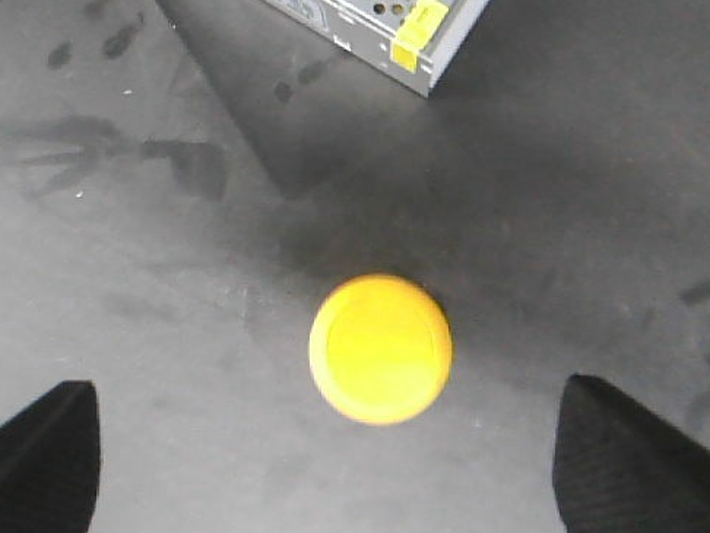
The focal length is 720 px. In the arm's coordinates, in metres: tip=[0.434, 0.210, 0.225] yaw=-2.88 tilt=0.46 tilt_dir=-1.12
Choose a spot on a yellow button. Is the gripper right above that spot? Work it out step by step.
Yellow button: at (380, 333)
Going straight down, the gripper lands at: (350, 383)
Error right in the picture ~ 0.008 m
Error up in the picture ~ 0.013 m
Picture right, in the arm's axes = (cos(yaw), sin(yaw)) = (cos(-2.88), sin(-2.88)) = (-0.966, -0.259)
Picture up, in the arm's axes = (-sin(yaw), cos(yaw)) = (0.259, -0.966)
Move = error right * picture right + error up * picture up = 0.008 * (-0.966, -0.259) + 0.013 * (0.259, -0.966) = (-0.004, -0.015) m
New position = tip + move = (0.434, 0.210) + (-0.004, -0.015) = (0.430, 0.195) m
Length of the move = sqrt((-0.004)**2 + (-0.015)**2) = 0.016 m
Lined up (within 0.02 m)? 0.016 < 0.02, so yes
